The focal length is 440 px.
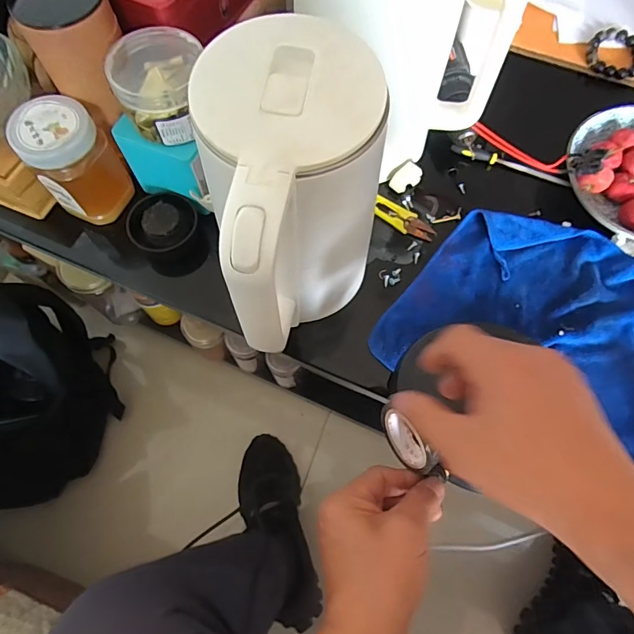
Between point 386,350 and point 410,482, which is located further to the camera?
point 386,350

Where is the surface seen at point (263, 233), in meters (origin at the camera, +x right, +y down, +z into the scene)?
(-0.028, -0.044, 0.231)

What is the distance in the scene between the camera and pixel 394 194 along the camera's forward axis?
19.31 inches

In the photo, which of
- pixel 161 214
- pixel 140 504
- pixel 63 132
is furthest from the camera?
pixel 140 504

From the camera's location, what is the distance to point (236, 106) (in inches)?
10.07

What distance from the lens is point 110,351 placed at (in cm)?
84.1

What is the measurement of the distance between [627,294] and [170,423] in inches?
38.06

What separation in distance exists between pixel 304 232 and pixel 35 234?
364 millimetres

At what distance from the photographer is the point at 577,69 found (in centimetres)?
55.1

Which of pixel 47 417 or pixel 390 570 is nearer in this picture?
pixel 390 570

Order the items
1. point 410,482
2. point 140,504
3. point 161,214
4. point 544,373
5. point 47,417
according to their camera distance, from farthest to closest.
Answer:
point 140,504 > point 47,417 > point 161,214 > point 410,482 > point 544,373

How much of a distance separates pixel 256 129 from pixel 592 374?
0.371 metres

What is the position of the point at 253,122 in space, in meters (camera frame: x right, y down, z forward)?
(-0.037, -0.112, 0.253)

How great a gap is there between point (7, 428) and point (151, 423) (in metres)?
0.497

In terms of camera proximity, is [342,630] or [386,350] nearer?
[342,630]

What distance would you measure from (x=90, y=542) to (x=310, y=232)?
77.0 centimetres

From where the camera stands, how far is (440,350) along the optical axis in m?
0.284

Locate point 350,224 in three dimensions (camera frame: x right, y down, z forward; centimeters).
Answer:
(2.4, -6.7, 31.9)

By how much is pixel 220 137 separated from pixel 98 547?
2.717 feet

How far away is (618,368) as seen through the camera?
0.415 metres

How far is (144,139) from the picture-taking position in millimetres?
410

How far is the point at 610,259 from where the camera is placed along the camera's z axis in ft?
1.473

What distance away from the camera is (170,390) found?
1.084 meters
